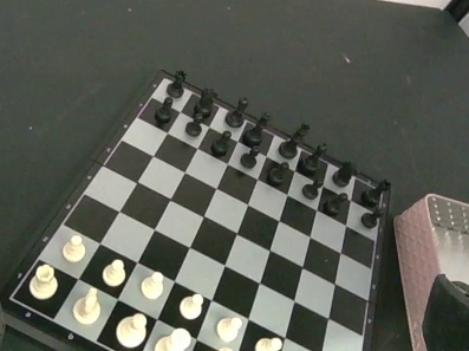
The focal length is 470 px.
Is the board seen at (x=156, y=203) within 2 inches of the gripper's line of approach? no
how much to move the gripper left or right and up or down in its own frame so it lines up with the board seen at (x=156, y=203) The alignment correction needed for the board seen at (x=156, y=203) in the tool frame is 5.0 centimetres to the left and 13.9 centimetres down.
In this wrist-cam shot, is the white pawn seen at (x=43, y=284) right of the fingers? no
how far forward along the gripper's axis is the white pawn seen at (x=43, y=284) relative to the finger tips About 16.3 centimetres, forward only.
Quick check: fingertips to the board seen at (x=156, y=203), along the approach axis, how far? About 25.3 centimetres along the axis.
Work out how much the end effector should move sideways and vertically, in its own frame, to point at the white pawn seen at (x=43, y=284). You'd move 11.5 centimetres to the left and 14.5 centimetres down.
